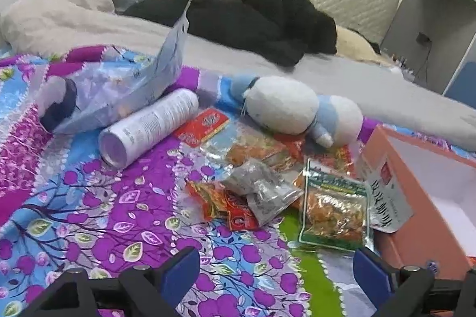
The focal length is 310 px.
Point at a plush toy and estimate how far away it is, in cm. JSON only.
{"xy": [281, 105], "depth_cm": 52.1}
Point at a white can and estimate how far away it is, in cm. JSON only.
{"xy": [139, 132], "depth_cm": 37.7}
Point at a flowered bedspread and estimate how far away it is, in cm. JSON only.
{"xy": [39, 207], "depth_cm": 24.1}
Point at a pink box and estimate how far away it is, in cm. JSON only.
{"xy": [466, 214], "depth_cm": 62.5}
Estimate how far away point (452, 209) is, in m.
0.619
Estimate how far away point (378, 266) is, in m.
0.115
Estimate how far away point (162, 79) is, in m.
0.406
